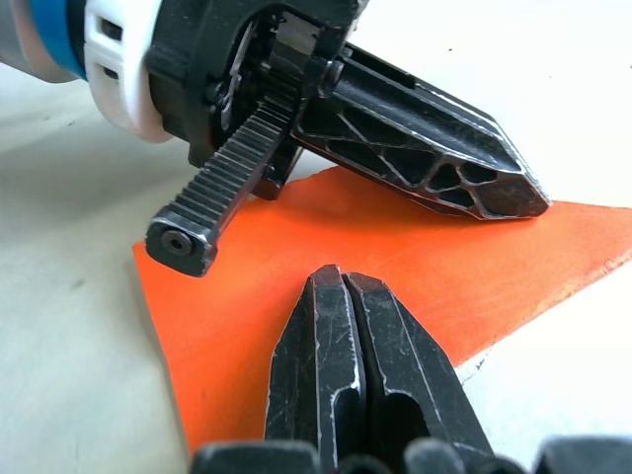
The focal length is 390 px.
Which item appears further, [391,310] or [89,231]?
[89,231]

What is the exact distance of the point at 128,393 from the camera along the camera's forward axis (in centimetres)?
9.4

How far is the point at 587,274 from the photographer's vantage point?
98 millimetres

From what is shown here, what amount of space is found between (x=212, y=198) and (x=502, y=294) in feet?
0.244

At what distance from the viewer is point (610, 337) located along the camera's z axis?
0.292ft

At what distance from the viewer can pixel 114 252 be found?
0.121 m

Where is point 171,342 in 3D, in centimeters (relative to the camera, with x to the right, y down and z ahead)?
(-3.8, 2.8, 9.9)

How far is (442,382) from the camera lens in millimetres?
61

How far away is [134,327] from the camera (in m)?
0.105

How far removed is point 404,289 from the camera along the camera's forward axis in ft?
0.336

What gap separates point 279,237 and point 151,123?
4.7cm

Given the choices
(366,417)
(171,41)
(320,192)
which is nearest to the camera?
(366,417)

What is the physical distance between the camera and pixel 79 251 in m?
0.123

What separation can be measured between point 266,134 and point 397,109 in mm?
35

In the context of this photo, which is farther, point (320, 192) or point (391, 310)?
point (320, 192)

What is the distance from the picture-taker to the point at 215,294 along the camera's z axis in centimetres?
10.6

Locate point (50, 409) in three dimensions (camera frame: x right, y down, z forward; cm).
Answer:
(-6.5, 4.2, 9.2)

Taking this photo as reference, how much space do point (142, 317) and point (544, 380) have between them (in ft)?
0.335

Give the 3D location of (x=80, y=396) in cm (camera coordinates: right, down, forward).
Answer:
(-5.8, 4.0, 9.4)

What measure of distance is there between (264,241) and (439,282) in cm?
5.1

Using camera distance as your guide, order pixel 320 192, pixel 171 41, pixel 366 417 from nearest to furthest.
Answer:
pixel 366 417
pixel 171 41
pixel 320 192

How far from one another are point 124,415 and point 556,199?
0.435ft

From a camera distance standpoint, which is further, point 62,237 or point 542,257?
point 62,237
